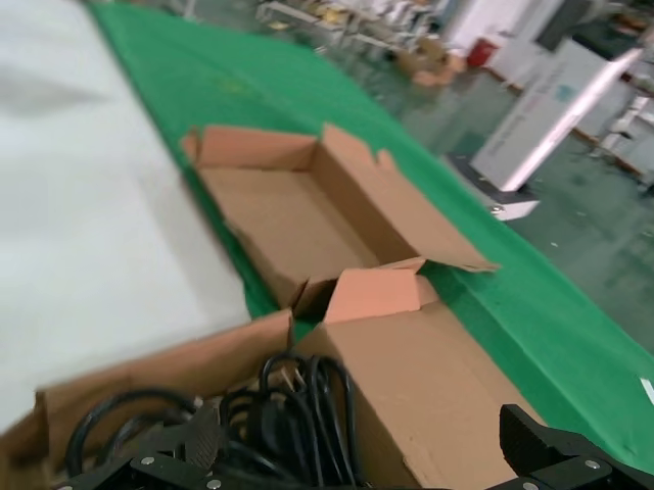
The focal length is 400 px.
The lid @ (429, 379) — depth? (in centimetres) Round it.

Roughly 38 centimetres.

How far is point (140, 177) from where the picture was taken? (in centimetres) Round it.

45 centimetres, roughly.

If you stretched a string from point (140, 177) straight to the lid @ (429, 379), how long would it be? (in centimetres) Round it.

I get 37 centimetres.

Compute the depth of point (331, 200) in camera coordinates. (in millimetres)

Maybe 568 millimetres.

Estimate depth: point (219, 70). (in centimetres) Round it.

It's about 73 centimetres away.

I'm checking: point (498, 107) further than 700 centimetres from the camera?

Nope.

